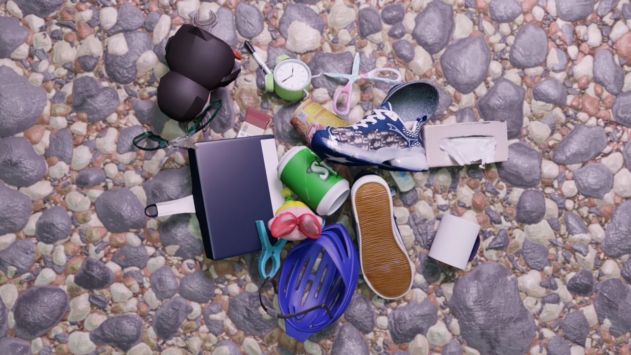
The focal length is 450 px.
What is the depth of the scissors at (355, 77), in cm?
94.5
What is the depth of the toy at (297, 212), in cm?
90.2
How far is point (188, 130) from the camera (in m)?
0.93
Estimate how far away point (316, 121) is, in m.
0.90
